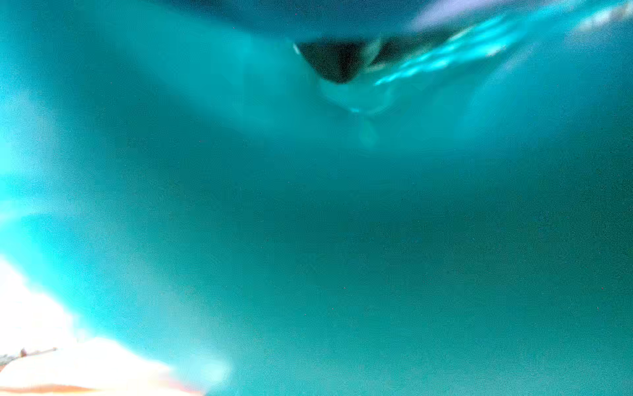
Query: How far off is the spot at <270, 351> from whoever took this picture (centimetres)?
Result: 6.6 centimeters
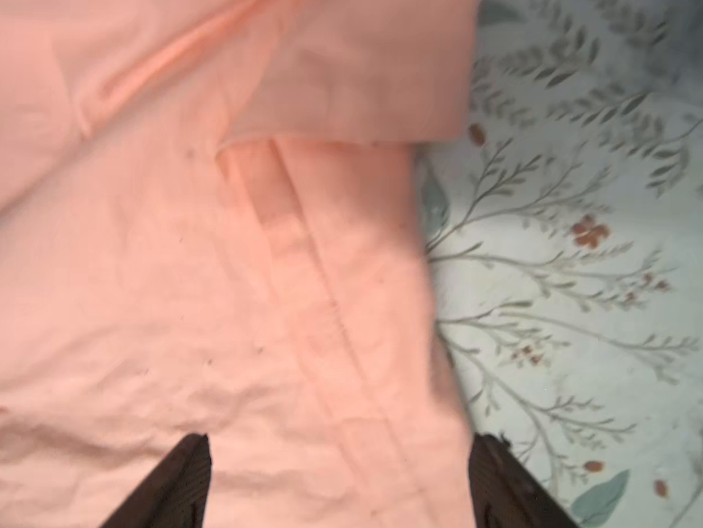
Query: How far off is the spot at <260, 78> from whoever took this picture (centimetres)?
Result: 15.6 centimeters
